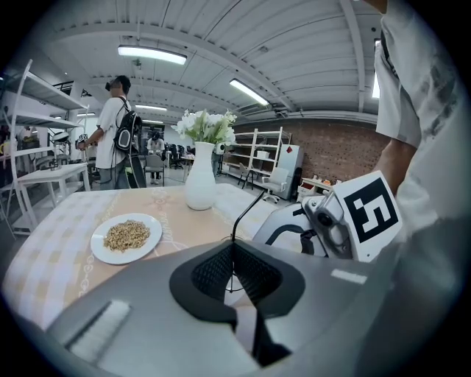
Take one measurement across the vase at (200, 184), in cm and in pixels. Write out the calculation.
Physical span ≈ 19.8 cm
Edges: (200, 142), (200, 210)
Span in the image = 210 − 142 = 68 px
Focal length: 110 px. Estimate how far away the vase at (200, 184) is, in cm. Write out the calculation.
Distance = focal length × physical span ÷ span in the image = 110 × 19.8 ÷ 68 = 32.0 cm
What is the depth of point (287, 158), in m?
2.908
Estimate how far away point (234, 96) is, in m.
3.155
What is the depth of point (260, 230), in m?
0.141
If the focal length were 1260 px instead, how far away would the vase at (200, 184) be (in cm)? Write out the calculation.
Distance = focal length × physical span ÷ span in the image = 1260 × 19.8 ÷ 68 = 366.9 cm
